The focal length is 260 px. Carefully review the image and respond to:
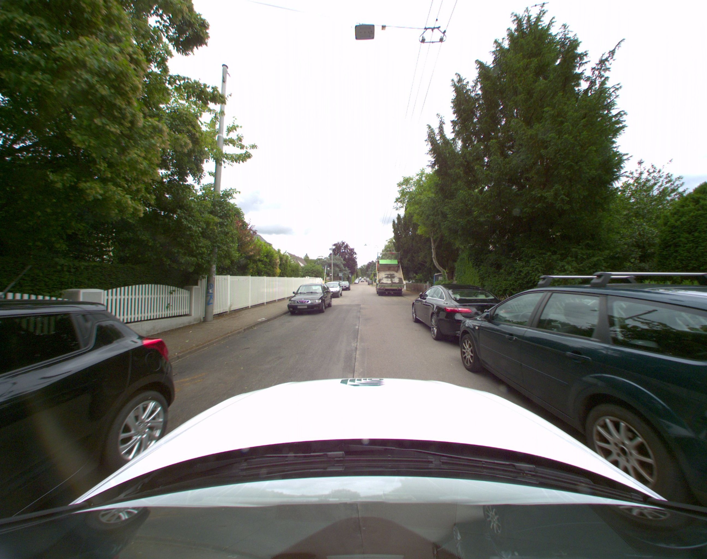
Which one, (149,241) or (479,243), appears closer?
(149,241)

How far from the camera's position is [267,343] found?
6.73 meters

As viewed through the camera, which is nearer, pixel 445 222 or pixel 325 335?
pixel 325 335

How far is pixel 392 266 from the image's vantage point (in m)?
27.0

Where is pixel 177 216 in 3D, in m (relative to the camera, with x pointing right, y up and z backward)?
(-6.13, 2.06, -8.95)

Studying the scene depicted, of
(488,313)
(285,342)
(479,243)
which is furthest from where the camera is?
(479,243)

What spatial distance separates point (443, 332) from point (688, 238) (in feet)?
22.8

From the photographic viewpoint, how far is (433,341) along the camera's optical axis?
6.76 meters

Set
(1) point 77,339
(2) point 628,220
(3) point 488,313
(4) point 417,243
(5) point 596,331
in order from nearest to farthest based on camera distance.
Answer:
(1) point 77,339, (5) point 596,331, (3) point 488,313, (2) point 628,220, (4) point 417,243

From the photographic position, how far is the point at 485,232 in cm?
1285

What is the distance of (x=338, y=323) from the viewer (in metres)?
9.58

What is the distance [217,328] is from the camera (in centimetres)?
831

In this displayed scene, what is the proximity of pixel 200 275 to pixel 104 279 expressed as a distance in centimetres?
251

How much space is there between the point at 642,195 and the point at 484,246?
5.75 meters

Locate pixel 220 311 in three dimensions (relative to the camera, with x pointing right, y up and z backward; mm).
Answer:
(-5603, -1356, -10721)

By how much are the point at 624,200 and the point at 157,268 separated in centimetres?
1713

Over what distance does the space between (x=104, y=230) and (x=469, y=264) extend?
566 inches

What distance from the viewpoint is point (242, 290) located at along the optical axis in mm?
12756

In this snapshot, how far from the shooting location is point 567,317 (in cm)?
291

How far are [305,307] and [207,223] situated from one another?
5458 millimetres

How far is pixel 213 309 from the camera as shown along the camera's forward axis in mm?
9760

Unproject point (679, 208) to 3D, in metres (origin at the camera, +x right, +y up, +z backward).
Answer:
(8.95, 1.90, -7.37)

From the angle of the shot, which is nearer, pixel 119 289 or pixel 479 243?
pixel 119 289
